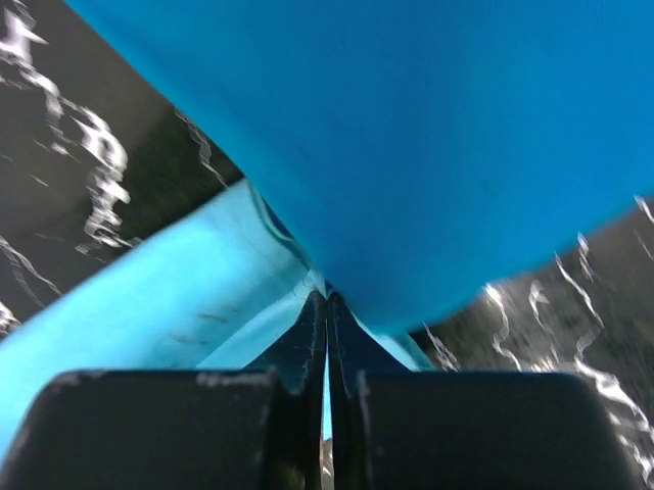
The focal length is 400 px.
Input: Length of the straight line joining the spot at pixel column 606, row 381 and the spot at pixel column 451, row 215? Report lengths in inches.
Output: 6.3
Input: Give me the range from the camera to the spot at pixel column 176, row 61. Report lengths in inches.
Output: 4.1
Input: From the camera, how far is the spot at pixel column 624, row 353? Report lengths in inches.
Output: 7.6
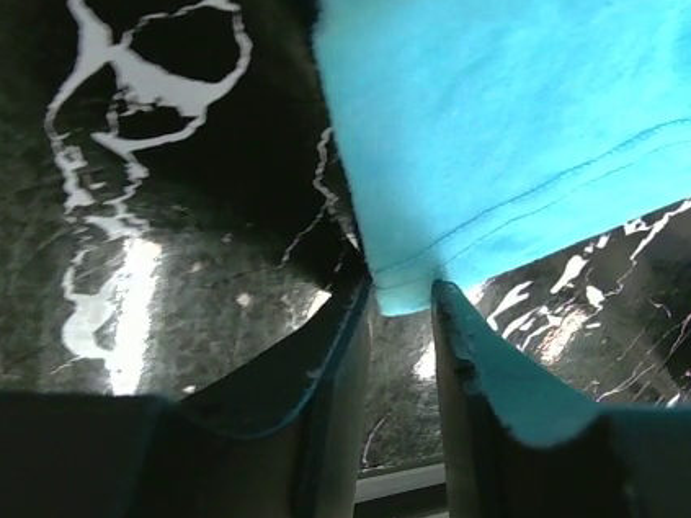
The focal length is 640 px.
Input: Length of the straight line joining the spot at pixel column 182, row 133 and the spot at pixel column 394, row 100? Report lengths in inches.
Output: 1.5
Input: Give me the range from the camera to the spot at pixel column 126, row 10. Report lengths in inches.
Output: 3.7
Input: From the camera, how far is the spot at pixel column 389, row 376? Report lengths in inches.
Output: 7.2
